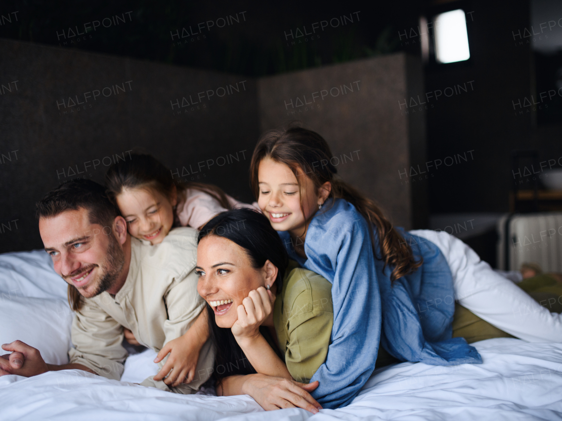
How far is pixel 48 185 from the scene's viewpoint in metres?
2.20

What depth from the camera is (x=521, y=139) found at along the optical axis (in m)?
4.54

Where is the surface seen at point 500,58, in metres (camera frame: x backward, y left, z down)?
(-4.60, -2.33, -1.62)

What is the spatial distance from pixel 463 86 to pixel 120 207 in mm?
4473

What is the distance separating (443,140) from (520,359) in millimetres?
4059

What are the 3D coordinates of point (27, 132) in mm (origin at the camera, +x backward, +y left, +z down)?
(-2108, 1234, -383)

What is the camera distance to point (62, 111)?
225cm

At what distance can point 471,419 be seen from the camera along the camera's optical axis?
101 cm

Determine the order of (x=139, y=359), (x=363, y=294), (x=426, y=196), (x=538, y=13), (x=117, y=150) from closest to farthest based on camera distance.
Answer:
(x=363, y=294)
(x=139, y=359)
(x=117, y=150)
(x=426, y=196)
(x=538, y=13)

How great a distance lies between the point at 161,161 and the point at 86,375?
1.77m

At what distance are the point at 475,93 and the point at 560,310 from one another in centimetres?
349

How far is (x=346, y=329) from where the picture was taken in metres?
1.24

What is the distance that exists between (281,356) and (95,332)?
0.67m

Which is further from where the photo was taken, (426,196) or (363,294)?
(426,196)

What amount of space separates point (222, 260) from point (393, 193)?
2.19 m

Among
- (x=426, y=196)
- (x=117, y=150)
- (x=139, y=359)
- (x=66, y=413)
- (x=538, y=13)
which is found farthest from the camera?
(x=538, y=13)

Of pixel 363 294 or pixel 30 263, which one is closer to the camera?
pixel 363 294

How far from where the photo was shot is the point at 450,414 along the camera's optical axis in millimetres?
1055

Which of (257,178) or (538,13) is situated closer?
(257,178)

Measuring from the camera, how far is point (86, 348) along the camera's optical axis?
60.0 inches

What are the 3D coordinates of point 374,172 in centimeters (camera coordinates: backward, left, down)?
(-327, -71, -28)

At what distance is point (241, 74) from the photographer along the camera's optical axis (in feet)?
11.7

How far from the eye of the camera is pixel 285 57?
3.84m
